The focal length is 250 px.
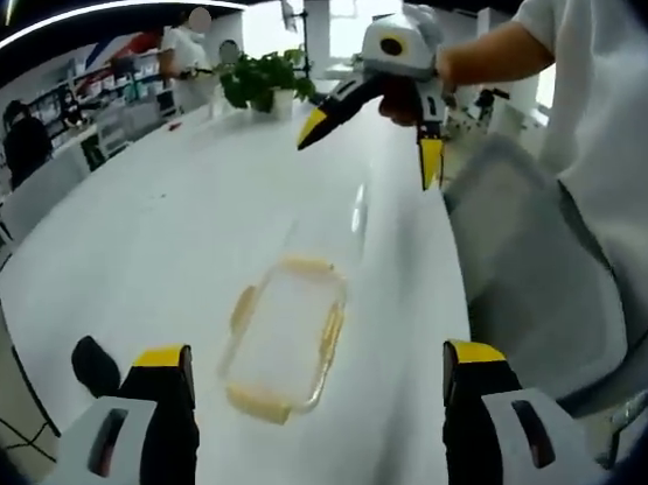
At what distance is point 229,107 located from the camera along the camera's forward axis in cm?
96.4

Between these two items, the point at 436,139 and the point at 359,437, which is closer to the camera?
the point at 359,437

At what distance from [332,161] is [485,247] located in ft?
1.26

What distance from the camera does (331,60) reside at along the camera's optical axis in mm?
4116

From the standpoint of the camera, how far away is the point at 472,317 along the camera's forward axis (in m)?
0.29

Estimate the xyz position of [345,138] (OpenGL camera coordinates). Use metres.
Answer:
(0.063, 0.305, -0.679)

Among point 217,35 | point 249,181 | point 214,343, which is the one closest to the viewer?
point 214,343

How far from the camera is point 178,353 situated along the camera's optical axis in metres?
0.08

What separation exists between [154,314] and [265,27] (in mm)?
5658

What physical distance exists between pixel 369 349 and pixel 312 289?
0.332 feet

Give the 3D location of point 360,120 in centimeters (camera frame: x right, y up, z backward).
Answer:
(13.5, 44.5, -82.5)

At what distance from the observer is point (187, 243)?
358mm

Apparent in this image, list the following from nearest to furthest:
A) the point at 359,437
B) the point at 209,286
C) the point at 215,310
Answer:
the point at 359,437, the point at 215,310, the point at 209,286

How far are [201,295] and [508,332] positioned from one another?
1.255 ft

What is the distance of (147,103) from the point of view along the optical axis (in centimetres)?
174.7

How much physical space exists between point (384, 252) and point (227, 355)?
24.7 centimetres

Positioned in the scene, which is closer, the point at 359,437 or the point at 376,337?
the point at 359,437

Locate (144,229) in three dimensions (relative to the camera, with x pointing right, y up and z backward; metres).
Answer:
(-0.345, 0.022, -0.385)

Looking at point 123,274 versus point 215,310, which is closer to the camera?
point 215,310

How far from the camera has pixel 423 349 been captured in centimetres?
24.2

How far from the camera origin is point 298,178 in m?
0.50

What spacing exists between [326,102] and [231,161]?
40.8 cm

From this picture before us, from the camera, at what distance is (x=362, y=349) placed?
0.805 feet
